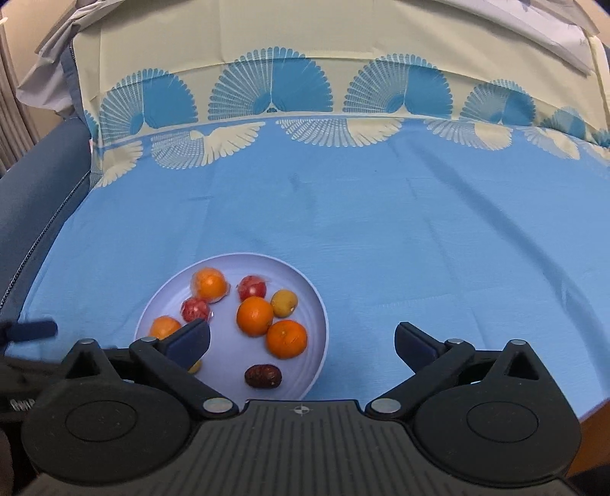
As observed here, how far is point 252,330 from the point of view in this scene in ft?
0.828

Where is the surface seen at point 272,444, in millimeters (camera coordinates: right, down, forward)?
(-6, 36, 46)

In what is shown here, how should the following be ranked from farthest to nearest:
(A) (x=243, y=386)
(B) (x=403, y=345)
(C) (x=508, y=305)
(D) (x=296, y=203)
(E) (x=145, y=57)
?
(E) (x=145, y=57), (D) (x=296, y=203), (C) (x=508, y=305), (A) (x=243, y=386), (B) (x=403, y=345)

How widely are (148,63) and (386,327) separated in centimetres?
68.3

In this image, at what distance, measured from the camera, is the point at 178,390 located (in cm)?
6.1

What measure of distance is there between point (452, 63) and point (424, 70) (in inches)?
3.13

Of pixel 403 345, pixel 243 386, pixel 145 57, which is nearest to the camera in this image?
pixel 403 345

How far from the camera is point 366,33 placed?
0.459 meters

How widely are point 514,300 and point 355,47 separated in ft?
1.822

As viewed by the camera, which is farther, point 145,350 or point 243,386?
point 243,386

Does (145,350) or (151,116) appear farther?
(151,116)

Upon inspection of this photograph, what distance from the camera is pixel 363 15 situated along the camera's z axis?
0.434 metres

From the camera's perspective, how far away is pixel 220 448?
0.043m

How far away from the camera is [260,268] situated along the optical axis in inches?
12.11

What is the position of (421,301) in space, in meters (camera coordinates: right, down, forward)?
(0.125, 0.047, 0.278)

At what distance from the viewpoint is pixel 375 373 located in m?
0.234

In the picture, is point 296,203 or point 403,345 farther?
point 296,203

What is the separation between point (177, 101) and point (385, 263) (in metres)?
0.558

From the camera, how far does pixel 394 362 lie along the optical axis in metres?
0.238

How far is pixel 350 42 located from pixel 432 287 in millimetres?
521

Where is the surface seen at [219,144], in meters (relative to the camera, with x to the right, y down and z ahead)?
(-0.172, -0.228, 0.541)

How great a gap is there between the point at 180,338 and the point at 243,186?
0.370 m

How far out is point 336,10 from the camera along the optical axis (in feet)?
1.404
